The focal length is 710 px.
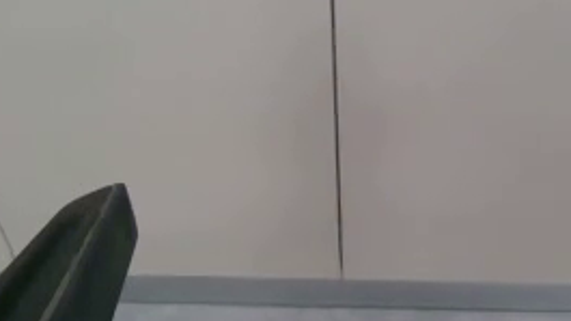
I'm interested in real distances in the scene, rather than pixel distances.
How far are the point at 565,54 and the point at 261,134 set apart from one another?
307 mm

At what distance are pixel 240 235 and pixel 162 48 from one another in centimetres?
25.6

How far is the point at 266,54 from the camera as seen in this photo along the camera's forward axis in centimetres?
67.0

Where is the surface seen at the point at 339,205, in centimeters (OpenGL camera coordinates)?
(6.1, -5.2, -78.9)

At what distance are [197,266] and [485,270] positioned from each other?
360mm

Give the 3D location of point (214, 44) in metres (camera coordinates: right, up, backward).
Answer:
(-0.065, 0.106, -0.669)

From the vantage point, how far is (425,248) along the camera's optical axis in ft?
2.69

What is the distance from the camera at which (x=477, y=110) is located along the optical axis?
686 mm

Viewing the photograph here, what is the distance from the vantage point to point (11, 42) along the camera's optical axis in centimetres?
69.1

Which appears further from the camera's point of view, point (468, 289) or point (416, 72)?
point (468, 289)

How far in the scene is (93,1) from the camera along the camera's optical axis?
25.73 inches

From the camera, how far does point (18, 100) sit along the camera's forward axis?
0.73m

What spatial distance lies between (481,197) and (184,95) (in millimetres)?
336

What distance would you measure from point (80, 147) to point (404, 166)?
13.60 inches

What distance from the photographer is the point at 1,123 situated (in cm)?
75.4

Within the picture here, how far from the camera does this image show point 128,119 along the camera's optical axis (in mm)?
736

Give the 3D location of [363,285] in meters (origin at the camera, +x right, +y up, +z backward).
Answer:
(0.107, -0.173, -0.944)

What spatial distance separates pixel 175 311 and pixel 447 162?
472 mm

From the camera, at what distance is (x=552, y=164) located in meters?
0.72

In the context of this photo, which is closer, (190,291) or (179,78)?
(179,78)
